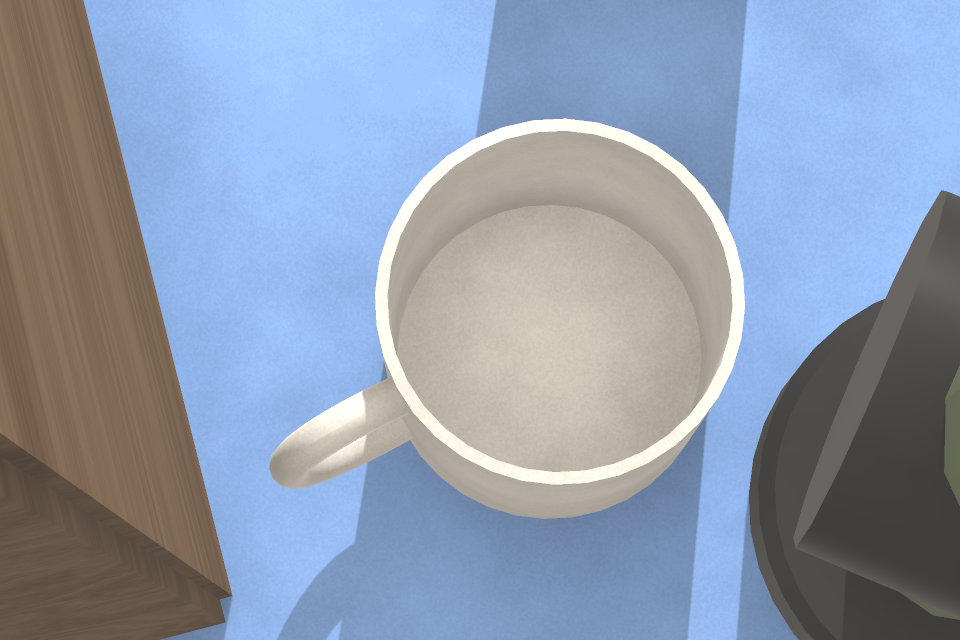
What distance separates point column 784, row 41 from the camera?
approx. 854mm
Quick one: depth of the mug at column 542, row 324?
approx. 838mm
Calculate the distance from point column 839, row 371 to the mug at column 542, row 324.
approx. 84mm
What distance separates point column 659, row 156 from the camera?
approx. 743mm
